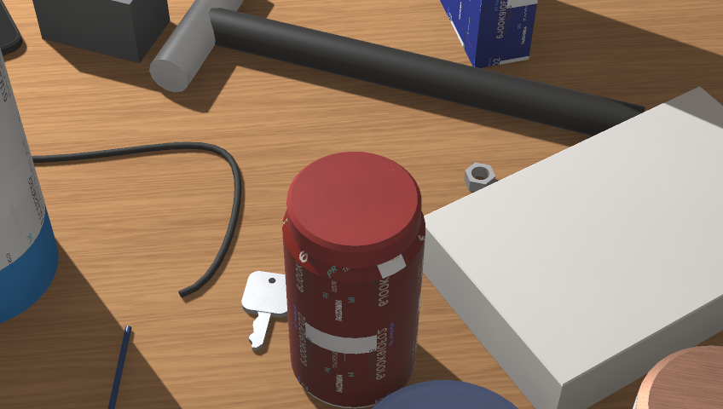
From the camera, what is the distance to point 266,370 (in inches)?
24.24

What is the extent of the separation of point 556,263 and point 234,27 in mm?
278

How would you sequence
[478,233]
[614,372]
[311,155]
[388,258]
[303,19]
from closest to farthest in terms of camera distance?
[388,258]
[614,372]
[478,233]
[311,155]
[303,19]

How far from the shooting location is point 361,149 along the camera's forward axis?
72.3cm

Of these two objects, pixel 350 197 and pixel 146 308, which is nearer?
pixel 350 197

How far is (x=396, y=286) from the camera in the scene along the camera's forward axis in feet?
1.736

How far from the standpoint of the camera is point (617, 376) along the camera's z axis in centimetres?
59.5

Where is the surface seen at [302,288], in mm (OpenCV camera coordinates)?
(-27, 38, 536)

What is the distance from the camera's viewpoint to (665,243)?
2.046 ft

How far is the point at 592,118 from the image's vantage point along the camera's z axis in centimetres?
71.4

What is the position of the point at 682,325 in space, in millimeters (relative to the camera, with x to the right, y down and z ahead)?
(163, 61, 597)

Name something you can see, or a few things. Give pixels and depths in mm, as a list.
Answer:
- hammer [377,68]: 743 mm
- nut [478,172]: 707 mm

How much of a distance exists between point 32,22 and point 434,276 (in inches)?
13.63

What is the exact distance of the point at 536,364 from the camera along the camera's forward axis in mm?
579

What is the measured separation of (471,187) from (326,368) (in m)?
0.176

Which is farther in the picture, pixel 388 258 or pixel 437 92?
pixel 437 92

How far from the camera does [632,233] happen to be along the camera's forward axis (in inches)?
24.73

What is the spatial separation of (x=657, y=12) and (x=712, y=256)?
0.834ft
